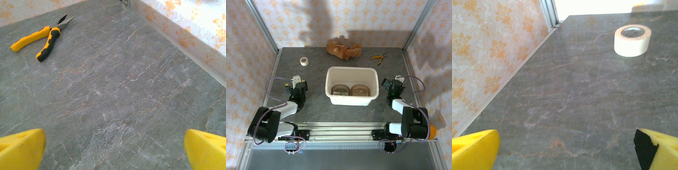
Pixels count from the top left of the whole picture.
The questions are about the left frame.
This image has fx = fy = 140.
Input: Is point (45, 60) or is point (93, 22) the farther one from the camera? Reply in plain English.
Output: Point (93, 22) is further.
Input: which one closer to camera, the pliers at (52, 38) or point (188, 53)? Reply in plain English.
Output: Point (188, 53), by the look of it.
Input: What's the depth of point (43, 92) in this frame, in millimeters? Reply in plain English.
Output: About 224 mm from the camera.
Input: What depth would a depth sensor at the camera report for point (149, 139), in millimeters? Reply in plain English.
Output: The camera is 165 mm from point (149, 139).
Input: What's the distance from my viewpoint to point (96, 6), in millimeters? Reply in plain English.
Output: The camera is 391 mm from point (96, 6).
Input: Where along the depth axis is point (141, 129), counting from the camera, in millimeters? Reply in plain English.
Output: Maybe 174 mm.
